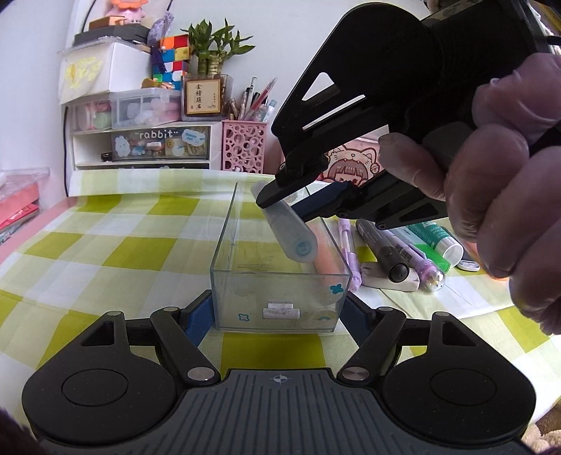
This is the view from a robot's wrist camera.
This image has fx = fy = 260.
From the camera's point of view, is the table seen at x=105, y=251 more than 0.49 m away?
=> no
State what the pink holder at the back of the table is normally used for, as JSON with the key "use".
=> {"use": "holding pens and pencils"}
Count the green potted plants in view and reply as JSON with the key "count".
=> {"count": 1}
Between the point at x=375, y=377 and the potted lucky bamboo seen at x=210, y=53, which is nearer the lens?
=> the point at x=375, y=377
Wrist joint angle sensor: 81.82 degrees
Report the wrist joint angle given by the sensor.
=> The wrist joint angle is 81.82 degrees.
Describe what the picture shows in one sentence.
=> A black gripper holds a small grey object over a clear container on a table with a green, white and yellowish checked cloth, with pens and markers to the right and storage boxes and a green plant in the background.
